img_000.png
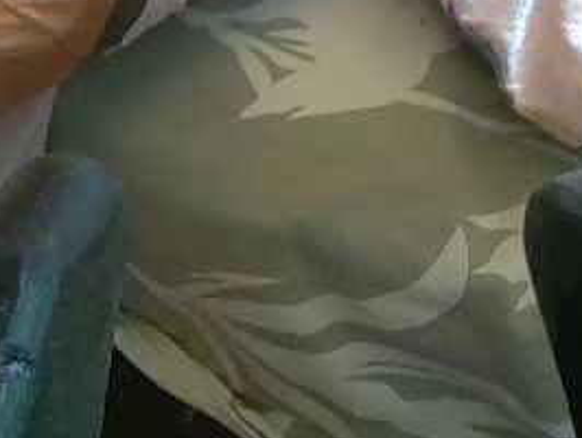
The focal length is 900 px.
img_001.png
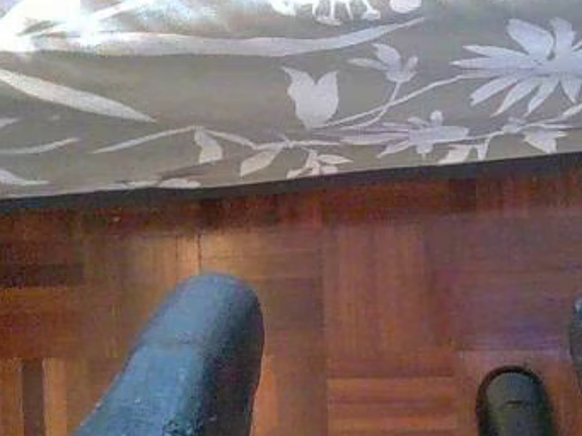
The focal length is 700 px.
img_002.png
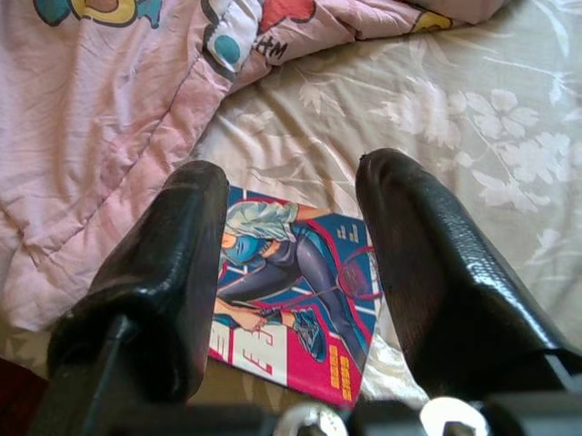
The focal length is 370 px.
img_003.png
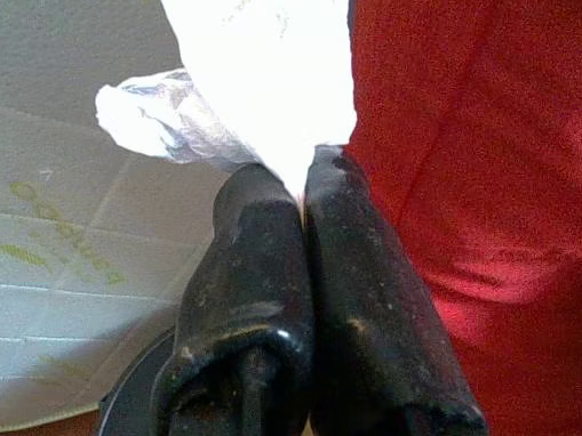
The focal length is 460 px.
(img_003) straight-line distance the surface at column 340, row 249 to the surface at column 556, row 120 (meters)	0.118
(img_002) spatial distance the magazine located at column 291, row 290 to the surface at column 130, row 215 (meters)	0.157
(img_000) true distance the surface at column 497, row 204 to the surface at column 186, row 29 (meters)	0.114
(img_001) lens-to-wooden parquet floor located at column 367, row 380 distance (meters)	0.667
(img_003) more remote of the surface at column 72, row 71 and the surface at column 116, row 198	surface at column 116, row 198
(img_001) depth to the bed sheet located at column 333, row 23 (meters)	0.309
